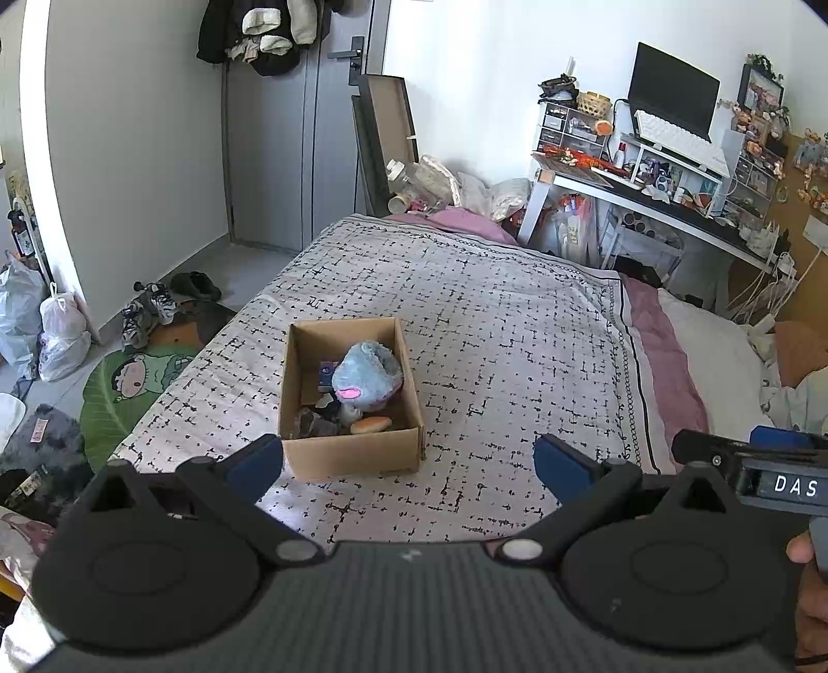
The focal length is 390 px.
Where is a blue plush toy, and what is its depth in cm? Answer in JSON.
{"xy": [369, 375], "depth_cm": 44.1}
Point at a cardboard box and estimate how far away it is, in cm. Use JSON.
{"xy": [317, 458], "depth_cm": 38.5}
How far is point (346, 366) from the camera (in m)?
0.45
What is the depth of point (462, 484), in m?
0.43
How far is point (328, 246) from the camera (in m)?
0.86
